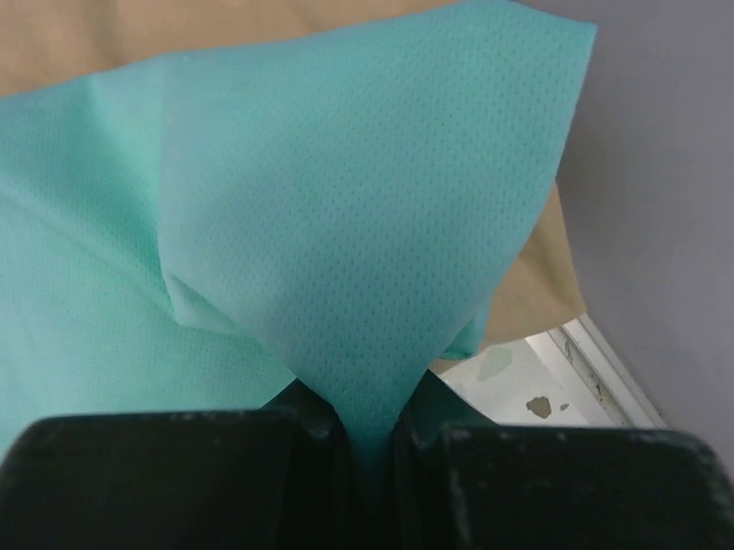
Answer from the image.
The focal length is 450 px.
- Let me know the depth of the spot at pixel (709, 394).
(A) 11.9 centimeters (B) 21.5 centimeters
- (B) 21.5 centimeters
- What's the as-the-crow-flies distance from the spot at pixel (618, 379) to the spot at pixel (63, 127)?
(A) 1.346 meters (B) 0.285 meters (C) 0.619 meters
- (B) 0.285 meters
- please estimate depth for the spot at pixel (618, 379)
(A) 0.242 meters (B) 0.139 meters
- (A) 0.242 meters
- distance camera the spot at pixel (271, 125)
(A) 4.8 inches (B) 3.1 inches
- (A) 4.8 inches
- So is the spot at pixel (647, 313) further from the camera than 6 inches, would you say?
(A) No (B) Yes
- (B) Yes
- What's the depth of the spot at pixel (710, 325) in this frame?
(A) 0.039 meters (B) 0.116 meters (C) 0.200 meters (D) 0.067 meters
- (C) 0.200 meters
